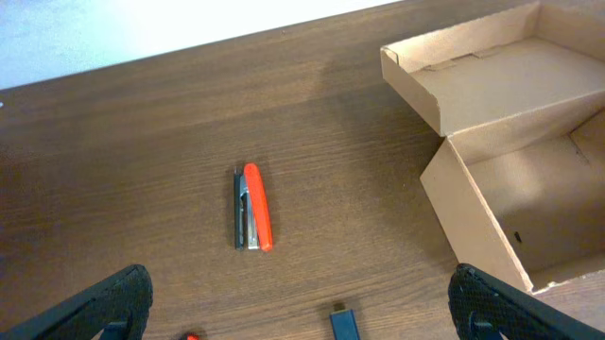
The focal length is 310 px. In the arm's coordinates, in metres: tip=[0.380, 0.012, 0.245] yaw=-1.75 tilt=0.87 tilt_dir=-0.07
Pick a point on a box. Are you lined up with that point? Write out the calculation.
Box: pixel (498, 76)
Spot straight below the gripper: (330, 295)
Gap right in the image ≈ 0.191 m
Gap up in the image ≈ 0.221 m
Image right, in the arm's axes = (cos(yaw), sin(yaw)) = (cos(-1.75), sin(-1.75)) = (-0.178, -0.984)
Image up, in the arm's axes = (-sin(yaw), cos(yaw)) = (0.984, -0.178)
Move = gap right * image right + gap up * image up = 0.191 * (-0.178, -0.984) + 0.221 * (0.984, -0.178) = (0.183, -0.227) m
New position = tip + move = (0.380, 0.012) + (0.183, -0.227) = (0.563, -0.215) m
Distance to move = sqrt(0.183^2 + (-0.227)^2) = 0.292 m
Lined up (within 0.02 m)? 0.292 >= 0.02, so no
